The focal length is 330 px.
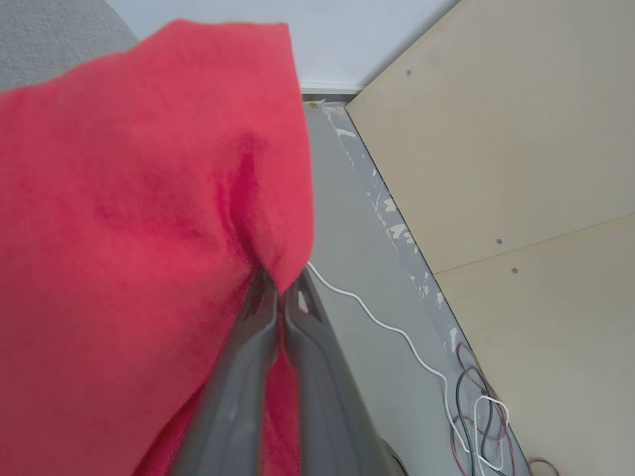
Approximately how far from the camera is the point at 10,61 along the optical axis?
18.5 cm

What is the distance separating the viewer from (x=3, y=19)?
7.60 inches

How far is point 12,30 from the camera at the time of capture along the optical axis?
19.5 cm

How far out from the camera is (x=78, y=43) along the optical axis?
22.5cm

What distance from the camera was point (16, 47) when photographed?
191 millimetres

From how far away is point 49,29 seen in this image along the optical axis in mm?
214

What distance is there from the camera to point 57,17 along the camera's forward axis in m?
0.22

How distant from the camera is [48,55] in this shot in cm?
20.4

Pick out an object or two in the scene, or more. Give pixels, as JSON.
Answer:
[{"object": "grey floor", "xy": [358, 264]}, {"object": "beige panel wall", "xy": [564, 166]}, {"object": "garment", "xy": [67, 232]}]
